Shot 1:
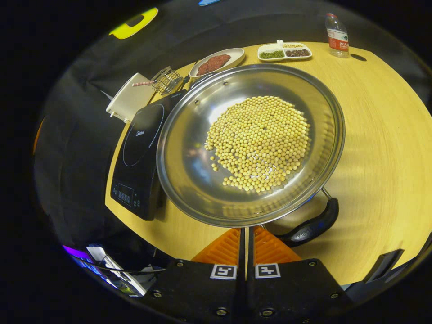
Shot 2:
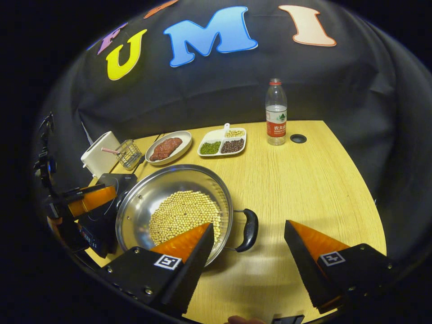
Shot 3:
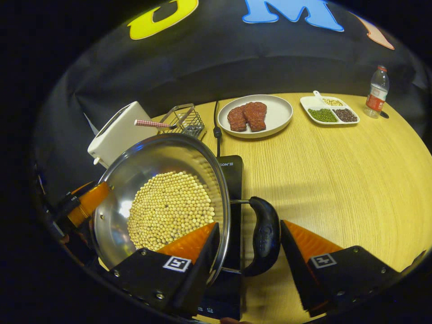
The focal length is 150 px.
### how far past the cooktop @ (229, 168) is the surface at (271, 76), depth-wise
125mm farther.

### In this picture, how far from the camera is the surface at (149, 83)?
468mm, roughly.

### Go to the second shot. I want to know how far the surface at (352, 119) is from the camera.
I'd estimate 365mm.

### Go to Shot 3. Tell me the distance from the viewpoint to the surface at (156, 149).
It's 244mm away.

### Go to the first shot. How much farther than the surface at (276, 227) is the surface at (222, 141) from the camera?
60mm.

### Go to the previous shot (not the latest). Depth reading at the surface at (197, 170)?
321mm or so.

